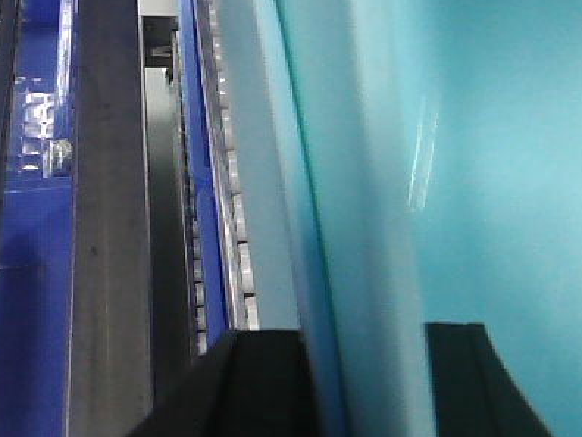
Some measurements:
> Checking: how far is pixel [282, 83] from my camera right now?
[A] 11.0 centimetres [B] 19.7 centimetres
A
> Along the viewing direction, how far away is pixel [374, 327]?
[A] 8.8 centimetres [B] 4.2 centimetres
A
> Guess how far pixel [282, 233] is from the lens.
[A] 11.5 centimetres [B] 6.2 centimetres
A
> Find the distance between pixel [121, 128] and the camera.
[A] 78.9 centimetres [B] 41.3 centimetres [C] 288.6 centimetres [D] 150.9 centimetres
B
